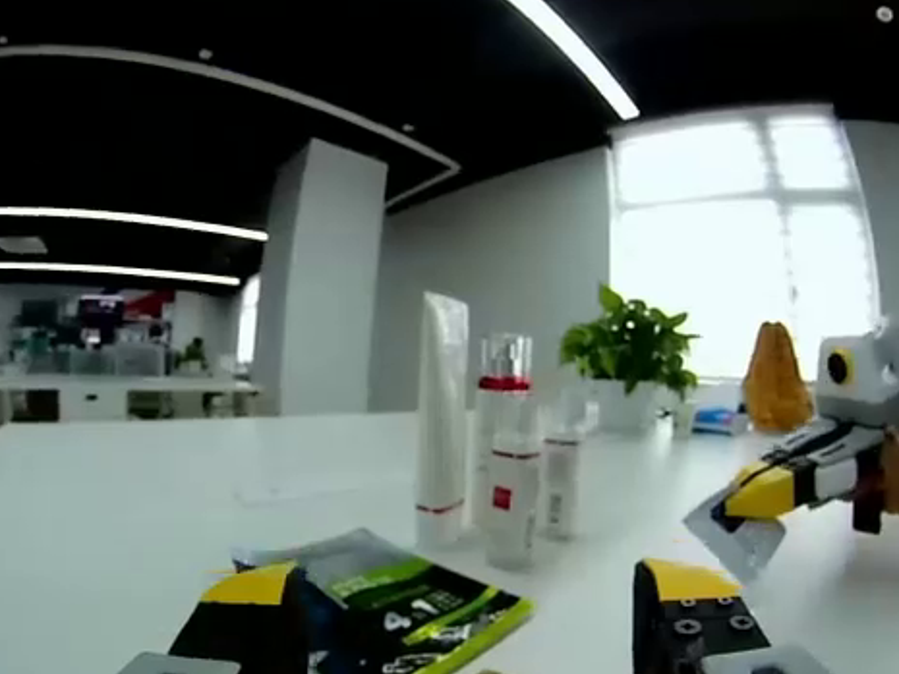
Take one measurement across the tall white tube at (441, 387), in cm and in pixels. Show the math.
Physical span ~ 18.2 cm
Opposite edges: (440, 545), (443, 296)
Span in pixels = sqrt((443 - 440)**2 + (545 - 296)**2) = 249 px
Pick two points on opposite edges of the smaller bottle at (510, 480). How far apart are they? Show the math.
Physical span ~ 3.2 cm
Opposite edges: (490, 479), (538, 483)
Span in pixels = sqrt((538 - 490)**2 + (483 - 479)**2) = 48 px
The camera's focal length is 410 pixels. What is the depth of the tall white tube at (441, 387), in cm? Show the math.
Distance = focal length * physical span / span in pixels = 410 * 18.2 / 249 = 30.0 cm
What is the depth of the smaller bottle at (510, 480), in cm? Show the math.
Distance = focal length * physical span / span in pixels = 410 * 3.2 / 48 = 27.3 cm
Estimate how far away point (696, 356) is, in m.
2.08
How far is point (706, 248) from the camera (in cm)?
202.2
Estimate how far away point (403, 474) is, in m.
0.51
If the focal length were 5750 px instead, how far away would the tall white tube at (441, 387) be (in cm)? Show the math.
Distance = focal length * physical span / span in pixels = 5750 * 18.2 / 249 = 420.3 cm
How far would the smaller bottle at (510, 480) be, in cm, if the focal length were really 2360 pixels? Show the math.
Distance = focal length * physical span / span in pixels = 2360 * 3.2 / 48 = 157.3 cm
